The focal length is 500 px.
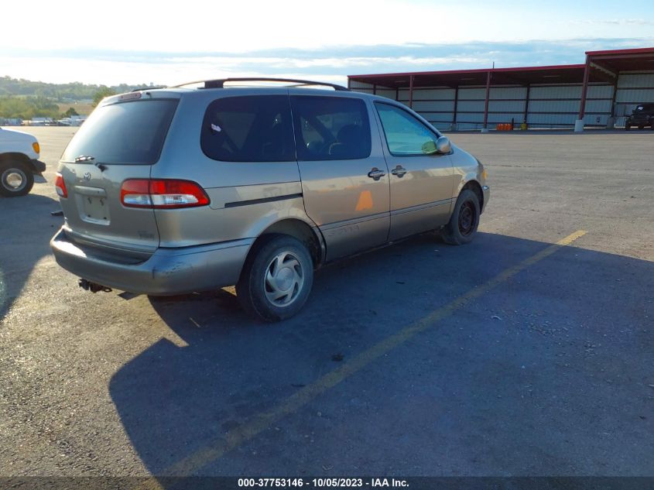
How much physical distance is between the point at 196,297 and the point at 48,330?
124cm

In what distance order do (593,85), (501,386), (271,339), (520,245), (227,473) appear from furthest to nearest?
(593,85), (520,245), (271,339), (501,386), (227,473)

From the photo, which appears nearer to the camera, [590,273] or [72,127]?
[590,273]

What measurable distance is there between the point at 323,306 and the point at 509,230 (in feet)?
12.8

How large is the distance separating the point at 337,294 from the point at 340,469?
239cm

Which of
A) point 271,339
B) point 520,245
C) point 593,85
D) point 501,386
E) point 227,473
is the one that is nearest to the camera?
point 227,473

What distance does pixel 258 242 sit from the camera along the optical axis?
4.02 m

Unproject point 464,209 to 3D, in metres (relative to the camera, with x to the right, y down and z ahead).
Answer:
(1.76, -0.46, 6.40)

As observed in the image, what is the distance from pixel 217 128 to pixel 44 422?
2213 millimetres

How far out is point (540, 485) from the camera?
7.72ft

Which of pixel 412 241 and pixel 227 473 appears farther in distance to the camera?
pixel 412 241

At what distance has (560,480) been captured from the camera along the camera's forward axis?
239 centimetres

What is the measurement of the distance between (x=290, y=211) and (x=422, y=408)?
6.20 ft

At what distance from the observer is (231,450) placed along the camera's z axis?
2623 millimetres

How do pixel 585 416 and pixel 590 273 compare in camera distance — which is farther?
pixel 590 273

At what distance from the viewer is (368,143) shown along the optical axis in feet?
15.9

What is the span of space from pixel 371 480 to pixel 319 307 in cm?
217

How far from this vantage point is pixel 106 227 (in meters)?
3.78

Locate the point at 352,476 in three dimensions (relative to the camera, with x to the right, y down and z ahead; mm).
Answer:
(125, 1128, 2438)

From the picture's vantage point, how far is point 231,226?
12.1ft

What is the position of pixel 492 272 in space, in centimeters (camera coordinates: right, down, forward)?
(178, 29, 537)

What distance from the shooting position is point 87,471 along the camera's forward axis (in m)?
2.49

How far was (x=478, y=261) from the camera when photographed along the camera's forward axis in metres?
5.76
